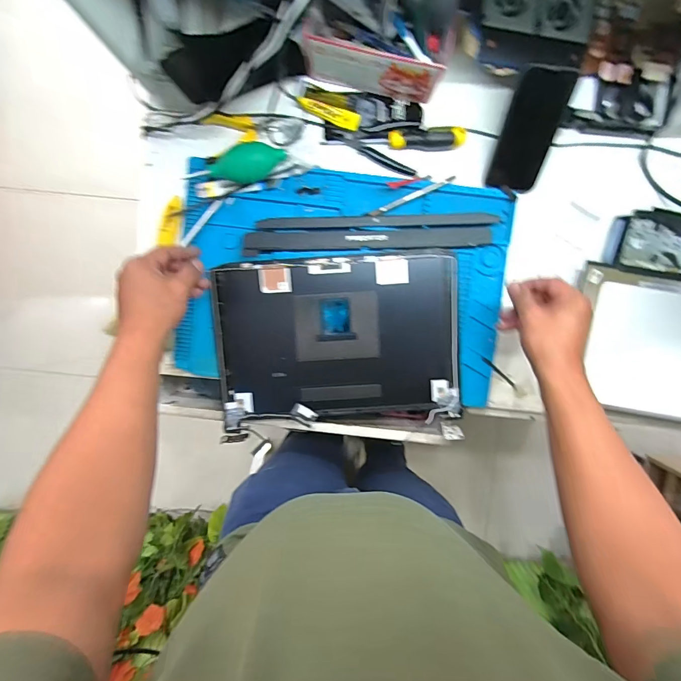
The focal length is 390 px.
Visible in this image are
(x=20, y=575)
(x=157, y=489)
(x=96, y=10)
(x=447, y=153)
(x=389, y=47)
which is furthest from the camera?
(x=157, y=489)

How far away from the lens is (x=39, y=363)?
1.547 meters

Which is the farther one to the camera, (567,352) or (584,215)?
(584,215)

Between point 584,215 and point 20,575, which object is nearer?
point 20,575

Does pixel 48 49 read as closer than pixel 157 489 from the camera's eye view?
No

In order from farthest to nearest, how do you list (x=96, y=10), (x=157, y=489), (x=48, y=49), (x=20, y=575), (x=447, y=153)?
(x=48, y=49), (x=157, y=489), (x=447, y=153), (x=96, y=10), (x=20, y=575)

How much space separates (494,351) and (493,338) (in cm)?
2.1

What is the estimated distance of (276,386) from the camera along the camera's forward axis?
1.959 ft

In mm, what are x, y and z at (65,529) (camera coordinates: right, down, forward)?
(-216, 148, 308)

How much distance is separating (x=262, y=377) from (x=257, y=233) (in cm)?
21.4

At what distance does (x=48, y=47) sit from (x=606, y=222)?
6.830ft

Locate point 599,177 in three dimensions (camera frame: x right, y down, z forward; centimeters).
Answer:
(38.1, -24.0, 57.9)

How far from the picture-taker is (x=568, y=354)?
0.433 meters

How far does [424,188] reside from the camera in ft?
1.850

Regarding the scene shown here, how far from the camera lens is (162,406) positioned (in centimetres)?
63.7

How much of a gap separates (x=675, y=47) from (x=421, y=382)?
1.856 feet

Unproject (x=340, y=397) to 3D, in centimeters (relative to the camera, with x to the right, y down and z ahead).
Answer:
(0.0, 8.7, 60.2)

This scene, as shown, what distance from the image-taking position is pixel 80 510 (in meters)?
0.320

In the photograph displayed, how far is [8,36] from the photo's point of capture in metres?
1.449

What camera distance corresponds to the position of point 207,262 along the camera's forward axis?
57.5 cm

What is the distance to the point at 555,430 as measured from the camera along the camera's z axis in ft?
1.386

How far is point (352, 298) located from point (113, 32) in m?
0.430

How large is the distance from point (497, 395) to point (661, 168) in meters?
0.461
